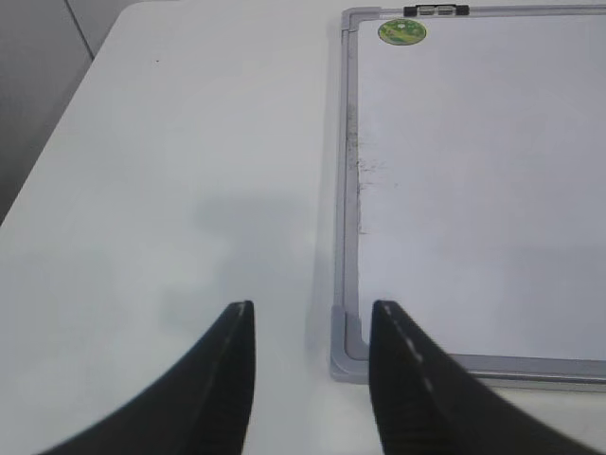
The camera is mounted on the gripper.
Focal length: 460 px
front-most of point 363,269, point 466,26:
Point 363,269
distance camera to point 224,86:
47.7 cm
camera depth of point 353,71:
47.4 cm
